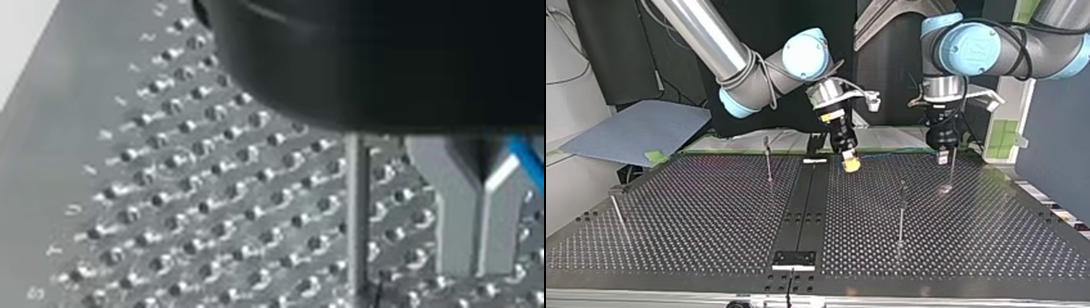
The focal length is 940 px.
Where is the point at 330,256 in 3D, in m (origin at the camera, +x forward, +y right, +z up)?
(0.381, 0.024, -0.041)

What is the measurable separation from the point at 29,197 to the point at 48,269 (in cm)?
3.7

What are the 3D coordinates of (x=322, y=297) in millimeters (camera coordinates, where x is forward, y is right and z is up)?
(370, 19, -56)

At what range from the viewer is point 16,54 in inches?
19.36

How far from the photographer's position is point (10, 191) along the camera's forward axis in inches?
16.34

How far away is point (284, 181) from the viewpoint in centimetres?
40.6

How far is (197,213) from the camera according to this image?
0.400 meters

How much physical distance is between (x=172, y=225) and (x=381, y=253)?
87 mm

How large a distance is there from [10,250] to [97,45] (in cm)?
11.4

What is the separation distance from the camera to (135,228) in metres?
0.398

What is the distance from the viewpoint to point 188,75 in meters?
0.452

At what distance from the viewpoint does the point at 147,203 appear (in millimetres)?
405

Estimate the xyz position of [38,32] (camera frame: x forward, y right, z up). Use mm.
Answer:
(500, -115, 60)

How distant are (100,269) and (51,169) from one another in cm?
5.7

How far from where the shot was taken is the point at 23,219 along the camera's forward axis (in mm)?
406

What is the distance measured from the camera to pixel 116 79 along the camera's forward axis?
1.476ft
